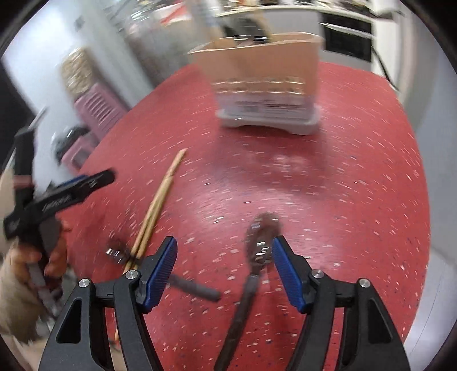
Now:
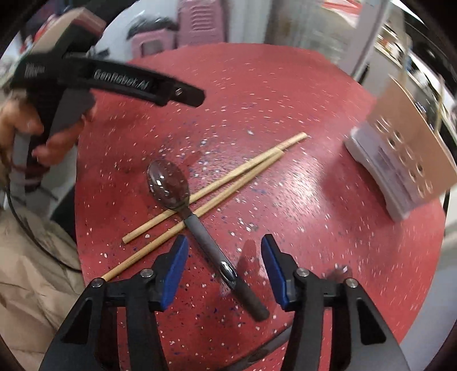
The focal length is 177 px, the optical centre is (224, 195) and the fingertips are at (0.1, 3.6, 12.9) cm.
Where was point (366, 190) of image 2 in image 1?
[259, 139]
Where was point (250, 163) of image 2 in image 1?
[154, 203]
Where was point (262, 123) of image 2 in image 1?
[154, 168]
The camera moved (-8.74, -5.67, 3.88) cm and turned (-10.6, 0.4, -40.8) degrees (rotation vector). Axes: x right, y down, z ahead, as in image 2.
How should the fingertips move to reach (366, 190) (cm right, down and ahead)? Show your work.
Match in image 1: (259, 139)
Lens distortion: too large to triangulate
Depth by eye ≈ 17.3 cm
Right of the camera ≈ 18.4 cm
Down from the camera ≈ -0.6 cm
From the fingertips = (right, down, depth) - fingertips = (18.4, -0.6, 17.3) - (0.1, 3.6, 12.9) = (18.3, -4.2, 4.4) cm
Between the fingers? no
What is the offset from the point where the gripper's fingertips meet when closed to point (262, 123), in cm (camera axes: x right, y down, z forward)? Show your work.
Match in image 1: (154, 168)
Lens distortion: too large to triangulate
Depth by eye ≈ 19.7 cm
Right of the camera ≈ 4.6 cm
Down from the camera ≈ -8.7 cm
From the fingertips = (right, down, depth) - fingertips = (4.6, -8.7, 19.7) - (0.1, 3.6, 12.9) = (4.5, -12.3, 6.8) cm
Between the fingers? no
